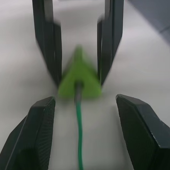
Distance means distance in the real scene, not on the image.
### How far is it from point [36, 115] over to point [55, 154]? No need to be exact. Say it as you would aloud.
Thirty-seven millimetres.

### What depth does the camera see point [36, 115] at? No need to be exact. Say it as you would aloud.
Sixty-six millimetres.

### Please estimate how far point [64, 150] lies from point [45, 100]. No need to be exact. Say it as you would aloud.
Thirty-three millimetres.

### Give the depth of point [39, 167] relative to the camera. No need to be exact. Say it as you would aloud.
Sixty millimetres.

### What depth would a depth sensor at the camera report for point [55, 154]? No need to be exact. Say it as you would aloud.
Eighty-nine millimetres.

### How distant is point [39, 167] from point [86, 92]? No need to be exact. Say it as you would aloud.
Sixty millimetres.

